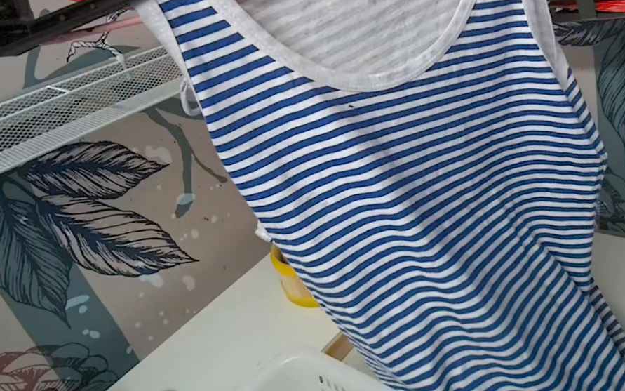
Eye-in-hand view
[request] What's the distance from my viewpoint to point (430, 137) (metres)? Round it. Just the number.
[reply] 0.34
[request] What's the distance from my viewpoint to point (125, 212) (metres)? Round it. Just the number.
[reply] 0.80
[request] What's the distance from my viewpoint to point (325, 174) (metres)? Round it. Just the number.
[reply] 0.33
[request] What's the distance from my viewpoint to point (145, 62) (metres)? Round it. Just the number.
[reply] 0.75
